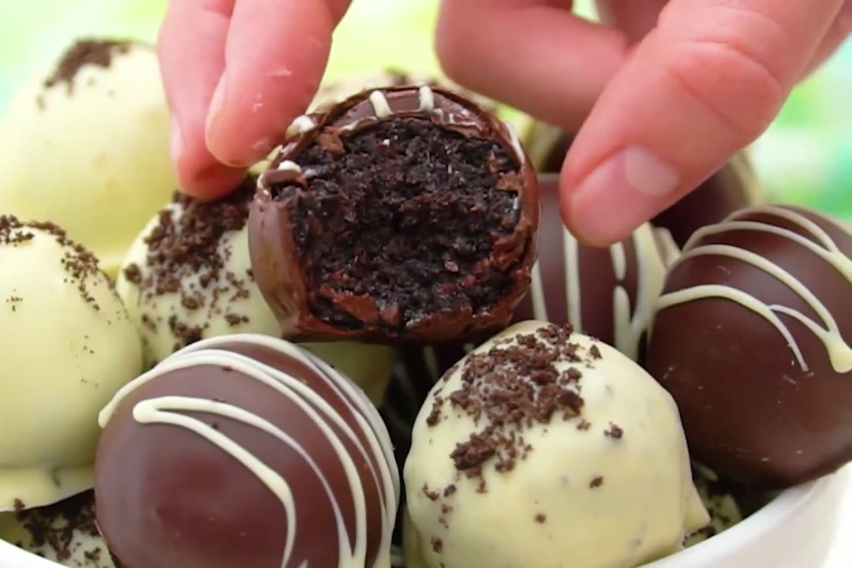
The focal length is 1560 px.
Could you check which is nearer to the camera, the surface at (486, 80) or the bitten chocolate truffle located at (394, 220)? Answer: bitten chocolate truffle located at (394, 220)
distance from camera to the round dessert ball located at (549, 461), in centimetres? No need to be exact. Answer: 17
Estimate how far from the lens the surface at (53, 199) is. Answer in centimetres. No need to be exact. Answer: 23
